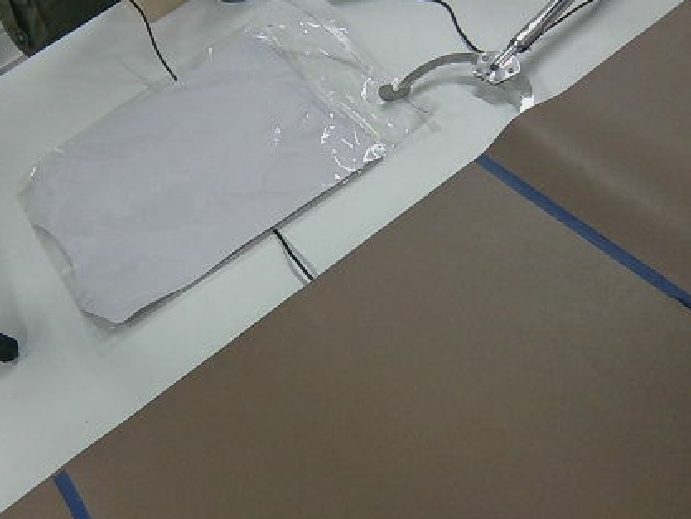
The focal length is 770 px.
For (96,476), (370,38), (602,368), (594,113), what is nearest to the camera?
(602,368)

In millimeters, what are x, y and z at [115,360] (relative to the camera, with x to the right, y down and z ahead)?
(-217, 95, 726)

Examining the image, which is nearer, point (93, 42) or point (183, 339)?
point (183, 339)

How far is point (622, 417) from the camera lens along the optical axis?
0.47 m

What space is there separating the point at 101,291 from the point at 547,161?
451mm

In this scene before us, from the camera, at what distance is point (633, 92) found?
0.64 m

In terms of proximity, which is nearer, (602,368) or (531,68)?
(602,368)

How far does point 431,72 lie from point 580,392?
486 millimetres

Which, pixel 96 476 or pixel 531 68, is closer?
pixel 96 476

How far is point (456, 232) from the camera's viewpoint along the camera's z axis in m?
0.59

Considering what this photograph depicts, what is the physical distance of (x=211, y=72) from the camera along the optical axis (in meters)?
0.96

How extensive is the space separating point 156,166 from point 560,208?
478 millimetres

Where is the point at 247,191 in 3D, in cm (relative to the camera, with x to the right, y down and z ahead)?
(-10.3, -7.1, 81.8)

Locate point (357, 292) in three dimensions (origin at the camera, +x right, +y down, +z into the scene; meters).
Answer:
(0.009, 0.025, 0.580)

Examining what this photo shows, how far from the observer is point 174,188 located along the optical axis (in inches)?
33.29

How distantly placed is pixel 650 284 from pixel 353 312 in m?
0.21

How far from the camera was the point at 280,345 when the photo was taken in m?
0.57

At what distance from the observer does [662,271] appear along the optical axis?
20.84 inches

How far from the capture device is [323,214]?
0.78 m

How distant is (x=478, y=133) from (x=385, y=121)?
10.4 centimetres

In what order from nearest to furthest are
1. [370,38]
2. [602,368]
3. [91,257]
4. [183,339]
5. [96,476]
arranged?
[602,368]
[96,476]
[183,339]
[91,257]
[370,38]

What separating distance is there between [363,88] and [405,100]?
5.5cm

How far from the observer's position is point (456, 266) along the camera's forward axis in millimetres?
574
